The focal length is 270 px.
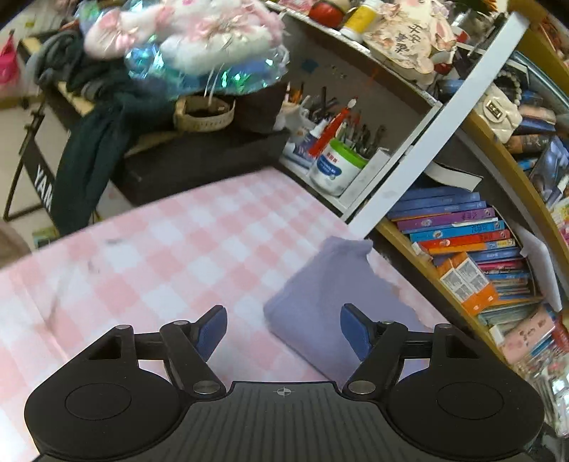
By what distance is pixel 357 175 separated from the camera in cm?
52.8

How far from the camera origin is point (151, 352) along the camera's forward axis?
0.075m

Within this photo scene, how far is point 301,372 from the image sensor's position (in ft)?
0.660

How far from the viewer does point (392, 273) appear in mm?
456

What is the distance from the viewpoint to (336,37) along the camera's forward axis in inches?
16.54

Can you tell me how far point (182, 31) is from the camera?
24.7 centimetres

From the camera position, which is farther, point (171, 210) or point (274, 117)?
point (274, 117)

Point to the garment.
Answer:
(330, 295)

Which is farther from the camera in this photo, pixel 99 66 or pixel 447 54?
pixel 447 54

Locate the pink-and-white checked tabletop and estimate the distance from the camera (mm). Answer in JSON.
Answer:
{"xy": [170, 256], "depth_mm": 210}

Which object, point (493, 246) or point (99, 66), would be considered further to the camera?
point (493, 246)

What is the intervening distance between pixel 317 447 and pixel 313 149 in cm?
50.2

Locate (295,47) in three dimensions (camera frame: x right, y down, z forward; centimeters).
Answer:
(2.8, -53.4, 56.8)

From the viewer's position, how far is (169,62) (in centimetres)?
24.5

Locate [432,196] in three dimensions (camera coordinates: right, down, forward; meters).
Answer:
(0.312, -0.105, 0.494)

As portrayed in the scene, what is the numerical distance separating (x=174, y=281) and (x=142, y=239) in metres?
0.049

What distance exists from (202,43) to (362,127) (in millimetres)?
494

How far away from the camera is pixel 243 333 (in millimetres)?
199

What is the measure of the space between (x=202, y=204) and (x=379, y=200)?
1.027 feet
